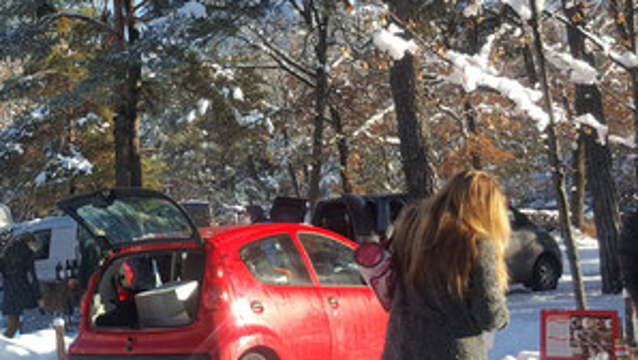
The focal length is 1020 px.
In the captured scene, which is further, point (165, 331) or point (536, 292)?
point (536, 292)

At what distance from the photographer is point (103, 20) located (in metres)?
23.6

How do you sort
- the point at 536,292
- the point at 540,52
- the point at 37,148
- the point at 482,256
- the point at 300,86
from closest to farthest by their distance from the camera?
the point at 482,256
the point at 540,52
the point at 536,292
the point at 37,148
the point at 300,86

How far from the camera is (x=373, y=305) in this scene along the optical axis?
9134 mm

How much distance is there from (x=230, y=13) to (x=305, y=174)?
62.9 ft

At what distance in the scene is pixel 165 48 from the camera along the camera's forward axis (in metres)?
20.4

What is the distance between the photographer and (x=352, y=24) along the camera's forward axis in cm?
2316

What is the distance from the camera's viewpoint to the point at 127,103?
21933 millimetres

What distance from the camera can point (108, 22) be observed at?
23.4 m

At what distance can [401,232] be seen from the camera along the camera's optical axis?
183 inches

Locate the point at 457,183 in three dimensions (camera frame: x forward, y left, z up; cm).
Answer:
(450, -57, -1)

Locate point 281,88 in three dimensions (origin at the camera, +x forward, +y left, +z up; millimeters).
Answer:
(38488, 1425, 3423)

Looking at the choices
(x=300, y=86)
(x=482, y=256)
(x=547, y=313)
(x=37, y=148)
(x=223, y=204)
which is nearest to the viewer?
(x=482, y=256)

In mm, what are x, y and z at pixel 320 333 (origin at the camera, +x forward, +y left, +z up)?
(8514, 7, -1250)

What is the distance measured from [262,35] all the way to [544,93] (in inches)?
673

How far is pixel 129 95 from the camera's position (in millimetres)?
21887

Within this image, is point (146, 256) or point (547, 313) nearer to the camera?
point (547, 313)

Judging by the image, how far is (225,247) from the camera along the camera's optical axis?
26.7 feet

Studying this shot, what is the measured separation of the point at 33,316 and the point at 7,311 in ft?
7.77

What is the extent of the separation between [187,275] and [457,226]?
4.54 m

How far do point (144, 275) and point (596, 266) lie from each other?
18.6 m

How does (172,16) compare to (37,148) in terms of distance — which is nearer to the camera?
(172,16)

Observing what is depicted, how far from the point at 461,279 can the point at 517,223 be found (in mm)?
15665
